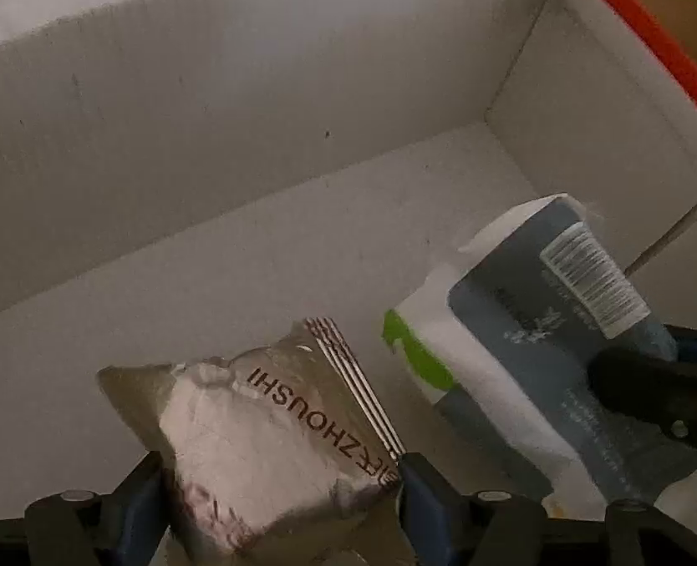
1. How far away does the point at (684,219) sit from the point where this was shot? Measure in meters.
0.217 meters
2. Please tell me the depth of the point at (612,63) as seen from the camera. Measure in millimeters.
217 millimeters
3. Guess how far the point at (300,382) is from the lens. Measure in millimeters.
147 millimeters
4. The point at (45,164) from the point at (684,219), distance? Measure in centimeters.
22.2 centimeters
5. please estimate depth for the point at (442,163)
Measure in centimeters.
27.0 centimeters
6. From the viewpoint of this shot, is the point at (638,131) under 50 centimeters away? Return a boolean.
true
